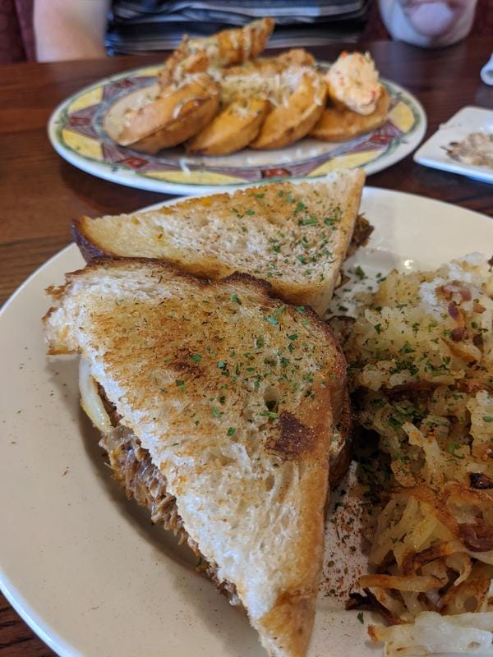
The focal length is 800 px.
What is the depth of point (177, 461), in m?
0.294
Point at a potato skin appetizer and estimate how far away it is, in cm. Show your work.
Location: (251, 98)
Opposite edges: (115, 111), (384, 89)
Size in the image = √((384 − 115)² + (111 − 89)²) = 270 px
Physical size ≈ 18.2 cm
Depth = focal length × physical size / size in the image = 800 × 18.2 / 270 = 53.9 cm
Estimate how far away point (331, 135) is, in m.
0.542
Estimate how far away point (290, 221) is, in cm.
41.4
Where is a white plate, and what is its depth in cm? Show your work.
Location: (205, 171)
Opposite edges: (51, 138), (412, 148)
Size in the image = √((412 − 51)² + (148 − 138)²) = 361 px
Physical size ≈ 23.5 cm
Depth = focal length × physical size / size in the image = 800 × 23.5 / 361 = 52.1 cm
